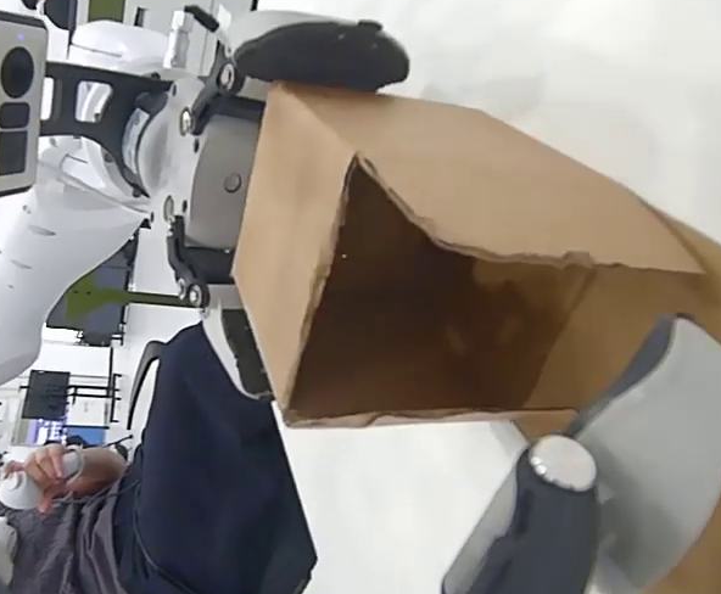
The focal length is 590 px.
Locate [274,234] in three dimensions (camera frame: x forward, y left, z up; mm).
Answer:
(175, 28, 19)

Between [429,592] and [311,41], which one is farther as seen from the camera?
[429,592]

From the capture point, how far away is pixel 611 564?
0.080m

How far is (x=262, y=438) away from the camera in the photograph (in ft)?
2.288

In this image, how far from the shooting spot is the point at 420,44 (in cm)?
26.3

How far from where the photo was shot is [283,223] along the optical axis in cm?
16.9

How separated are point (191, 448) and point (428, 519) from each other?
1.780 feet

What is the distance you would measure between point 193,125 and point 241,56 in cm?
4.2

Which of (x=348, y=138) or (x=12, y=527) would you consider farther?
(x=12, y=527)

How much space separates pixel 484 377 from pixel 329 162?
0.085 metres

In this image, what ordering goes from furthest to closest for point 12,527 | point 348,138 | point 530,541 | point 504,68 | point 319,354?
point 12,527, point 504,68, point 319,354, point 348,138, point 530,541

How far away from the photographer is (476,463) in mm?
213

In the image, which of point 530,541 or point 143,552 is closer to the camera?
point 530,541

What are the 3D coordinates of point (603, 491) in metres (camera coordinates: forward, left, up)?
(0.082, -0.031, -0.025)

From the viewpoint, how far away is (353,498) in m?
0.306

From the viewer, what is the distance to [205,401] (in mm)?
695

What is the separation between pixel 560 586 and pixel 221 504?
725 mm

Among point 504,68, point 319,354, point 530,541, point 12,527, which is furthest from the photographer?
point 12,527

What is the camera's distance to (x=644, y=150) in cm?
15.6

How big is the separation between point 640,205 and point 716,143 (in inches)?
0.85

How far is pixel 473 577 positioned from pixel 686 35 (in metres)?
0.136

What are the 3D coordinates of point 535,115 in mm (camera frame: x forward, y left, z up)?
(194, -54, 58)

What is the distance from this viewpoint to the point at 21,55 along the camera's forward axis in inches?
7.63
